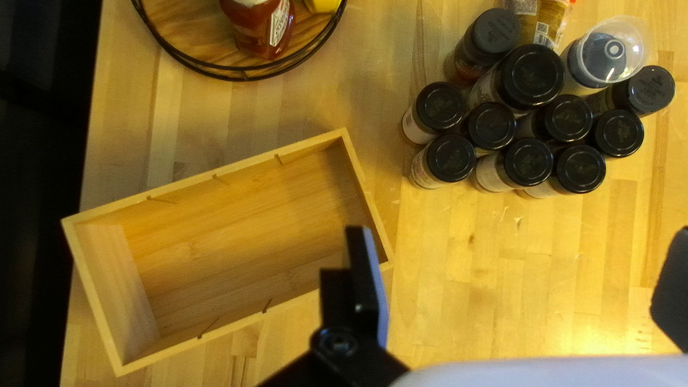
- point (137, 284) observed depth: 20.9 inches
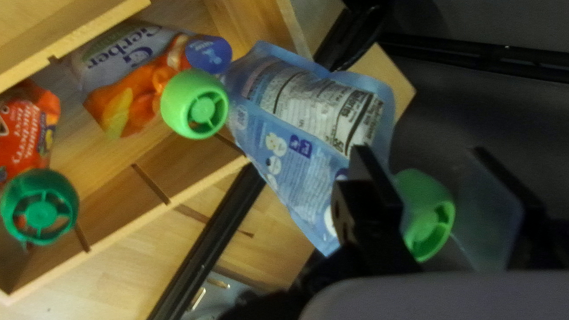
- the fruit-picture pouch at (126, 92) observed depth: 9.0 inches
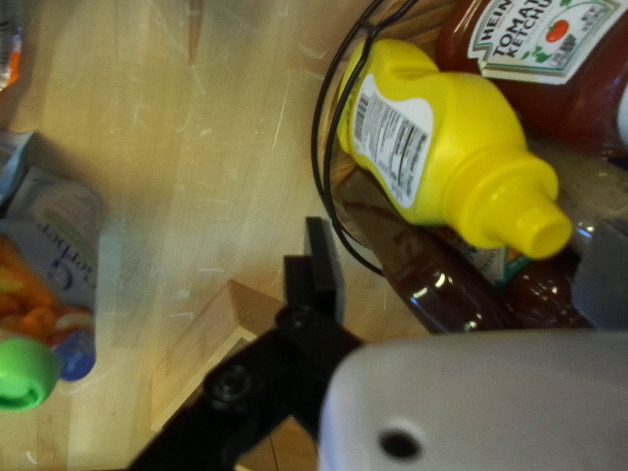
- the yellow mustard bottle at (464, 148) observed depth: 7.4 inches
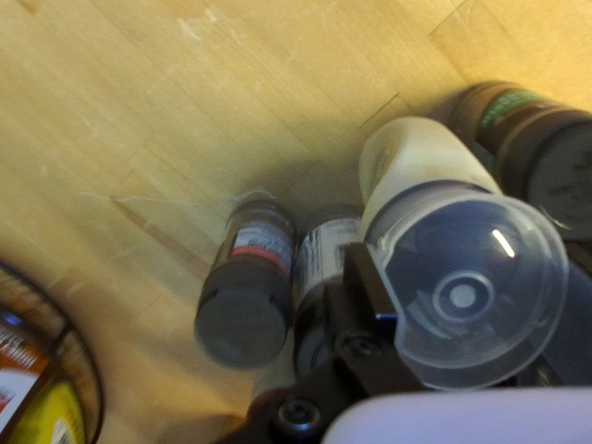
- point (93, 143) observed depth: 12.2 inches
